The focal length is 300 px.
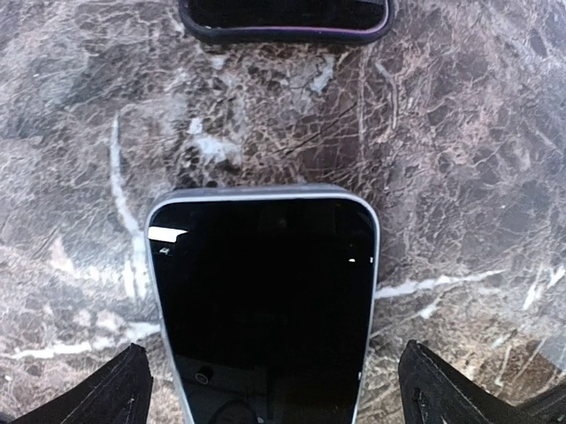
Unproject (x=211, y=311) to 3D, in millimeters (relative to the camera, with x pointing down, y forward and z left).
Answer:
(32, 92, 20)

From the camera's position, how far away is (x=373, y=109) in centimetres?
10.3

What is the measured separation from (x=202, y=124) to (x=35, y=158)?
0.073 metres

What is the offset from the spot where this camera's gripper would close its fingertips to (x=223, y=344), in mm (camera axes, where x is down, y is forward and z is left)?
(-8, 1, 18)

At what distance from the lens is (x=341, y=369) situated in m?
0.100

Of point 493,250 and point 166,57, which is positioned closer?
point 166,57

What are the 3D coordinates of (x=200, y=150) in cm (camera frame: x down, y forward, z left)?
(-2.1, 10.1, 2.6)

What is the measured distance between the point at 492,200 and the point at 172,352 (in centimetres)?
14.7

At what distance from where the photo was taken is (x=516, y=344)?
0.131 m

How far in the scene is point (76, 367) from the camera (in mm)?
113

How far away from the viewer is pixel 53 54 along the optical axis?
0.089 metres

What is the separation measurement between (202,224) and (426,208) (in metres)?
0.085

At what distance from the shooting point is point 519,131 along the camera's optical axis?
0.355 feet

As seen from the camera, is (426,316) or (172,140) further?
(426,316)

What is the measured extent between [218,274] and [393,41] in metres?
0.106

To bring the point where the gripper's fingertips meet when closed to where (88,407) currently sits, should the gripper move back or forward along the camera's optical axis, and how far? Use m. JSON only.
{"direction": "back", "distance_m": 0.037}

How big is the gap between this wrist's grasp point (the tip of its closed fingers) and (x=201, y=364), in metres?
0.027

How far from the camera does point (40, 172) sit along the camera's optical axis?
3.81 inches

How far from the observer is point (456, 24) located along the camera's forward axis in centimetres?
9.8

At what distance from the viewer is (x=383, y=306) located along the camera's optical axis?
11.7cm

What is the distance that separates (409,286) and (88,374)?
0.155 meters

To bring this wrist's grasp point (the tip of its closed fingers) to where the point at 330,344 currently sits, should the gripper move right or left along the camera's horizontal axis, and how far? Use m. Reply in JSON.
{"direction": "right", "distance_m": 0.019}

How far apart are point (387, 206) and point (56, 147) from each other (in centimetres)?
13.1

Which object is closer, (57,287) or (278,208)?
(278,208)

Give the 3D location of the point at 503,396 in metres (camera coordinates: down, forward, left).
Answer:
(0.126, 0.140, -0.158)
